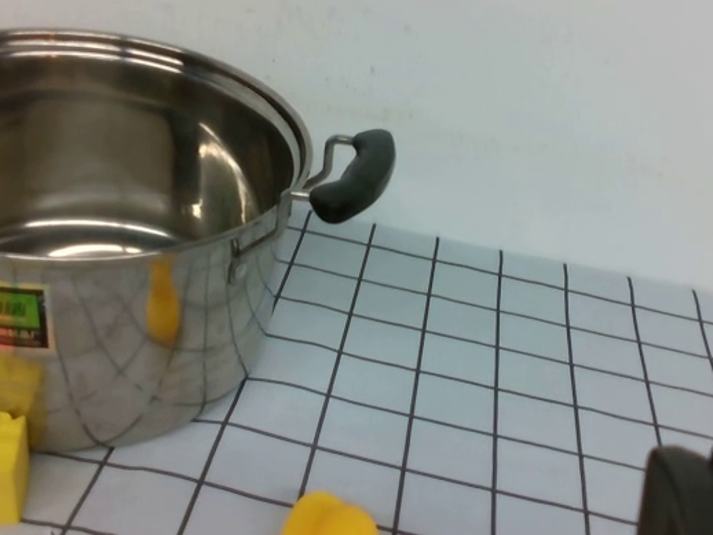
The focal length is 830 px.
Along the camera's viewing axis, pixel (59, 402) is 30 cm out.
Measured in 3D, the distance from pixel (59, 402) to pixel (522, 391) is 21 cm.
Of pixel (194, 101) and pixel (205, 466), the one in front from the camera's view is pixel (205, 466).
